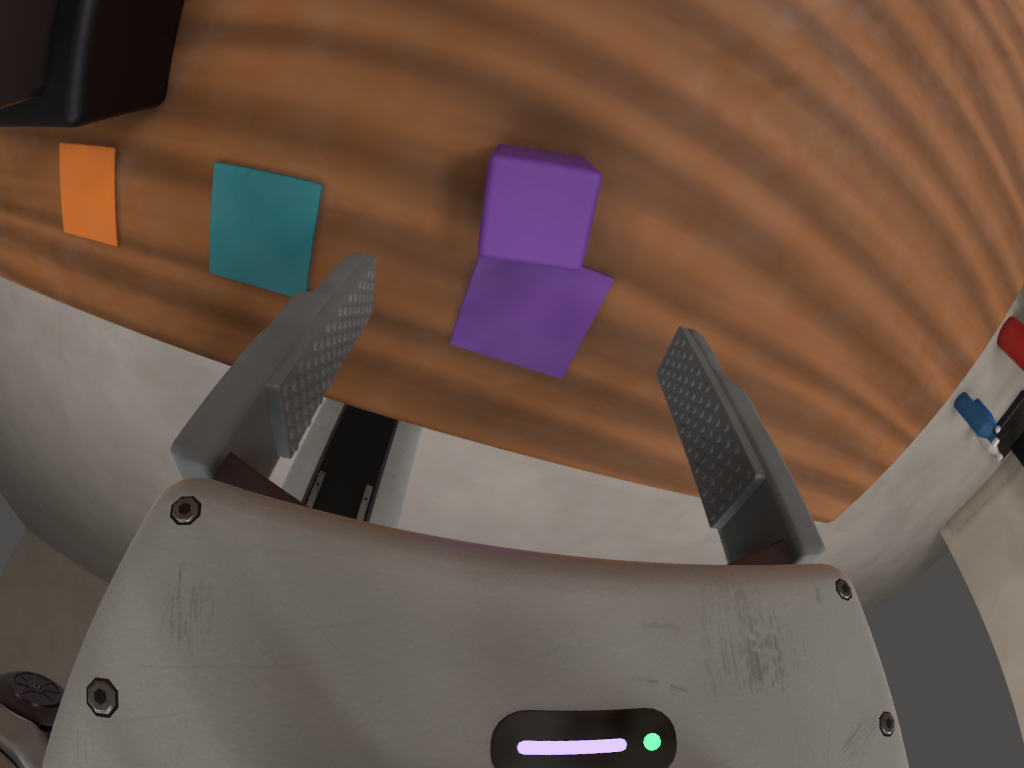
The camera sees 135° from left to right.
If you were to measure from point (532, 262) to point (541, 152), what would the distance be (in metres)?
0.057

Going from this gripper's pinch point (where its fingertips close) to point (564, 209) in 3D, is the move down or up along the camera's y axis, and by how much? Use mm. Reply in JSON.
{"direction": "up", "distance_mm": 54}

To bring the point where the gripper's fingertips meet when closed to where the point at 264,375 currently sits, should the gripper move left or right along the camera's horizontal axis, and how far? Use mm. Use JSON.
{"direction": "left", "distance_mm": 54}

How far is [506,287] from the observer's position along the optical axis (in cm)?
25.2

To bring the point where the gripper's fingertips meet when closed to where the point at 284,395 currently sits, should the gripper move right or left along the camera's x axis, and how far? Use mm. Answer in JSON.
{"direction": "left", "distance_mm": 51}

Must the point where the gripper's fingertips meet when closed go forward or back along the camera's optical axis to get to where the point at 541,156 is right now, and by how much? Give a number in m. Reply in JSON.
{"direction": "forward", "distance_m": 0.032}

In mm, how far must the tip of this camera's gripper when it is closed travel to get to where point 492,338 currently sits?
131

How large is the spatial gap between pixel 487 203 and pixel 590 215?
0.150ft

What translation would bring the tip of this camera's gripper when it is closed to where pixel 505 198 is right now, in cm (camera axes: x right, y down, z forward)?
(-0.8, -5.8, 3.2)

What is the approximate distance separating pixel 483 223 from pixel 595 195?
51mm

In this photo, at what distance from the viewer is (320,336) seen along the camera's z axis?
0.096 metres

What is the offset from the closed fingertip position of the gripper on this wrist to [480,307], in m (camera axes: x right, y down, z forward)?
(-0.024, -0.024, 0.116)

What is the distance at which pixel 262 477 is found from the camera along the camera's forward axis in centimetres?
6.3

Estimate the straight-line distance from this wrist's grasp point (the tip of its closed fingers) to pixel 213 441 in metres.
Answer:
0.105

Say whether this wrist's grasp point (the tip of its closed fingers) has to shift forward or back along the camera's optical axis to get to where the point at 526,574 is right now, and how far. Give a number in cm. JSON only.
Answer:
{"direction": "back", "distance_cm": 9.9}

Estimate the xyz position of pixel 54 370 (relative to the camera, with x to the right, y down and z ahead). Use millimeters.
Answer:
(-2311, -68, 1312)

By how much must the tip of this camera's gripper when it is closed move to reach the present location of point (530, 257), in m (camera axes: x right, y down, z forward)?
(0.003, -0.035, 0.048)

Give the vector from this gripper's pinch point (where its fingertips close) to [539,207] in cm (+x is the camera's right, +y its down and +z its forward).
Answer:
(0.7, -5.4, 3.4)

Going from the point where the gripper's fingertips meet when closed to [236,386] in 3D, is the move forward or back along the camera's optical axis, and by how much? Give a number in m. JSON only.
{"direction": "back", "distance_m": 0.072}

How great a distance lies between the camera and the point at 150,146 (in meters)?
0.186
